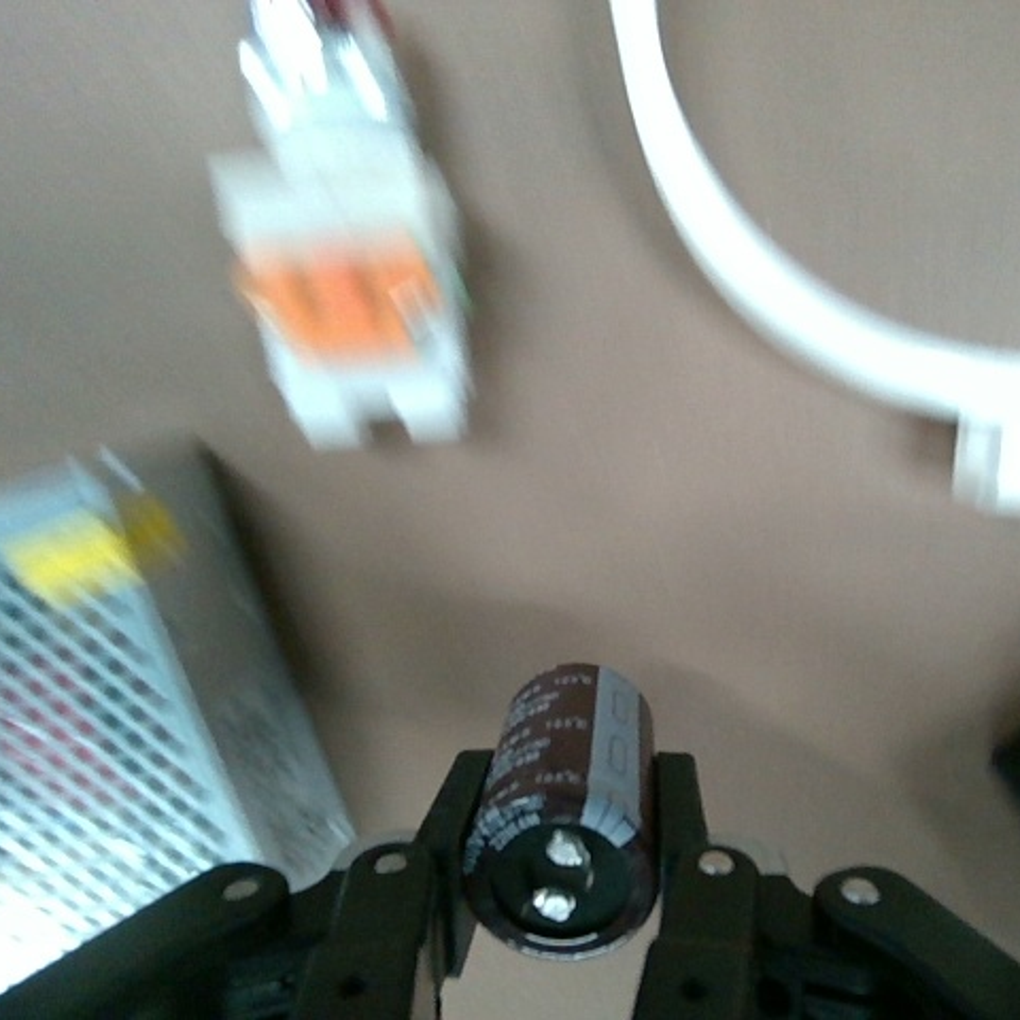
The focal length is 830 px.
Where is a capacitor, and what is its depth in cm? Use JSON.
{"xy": [564, 819], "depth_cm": 12.1}
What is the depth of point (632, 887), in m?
0.123
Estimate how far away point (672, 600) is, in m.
0.194
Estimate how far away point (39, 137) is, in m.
0.173
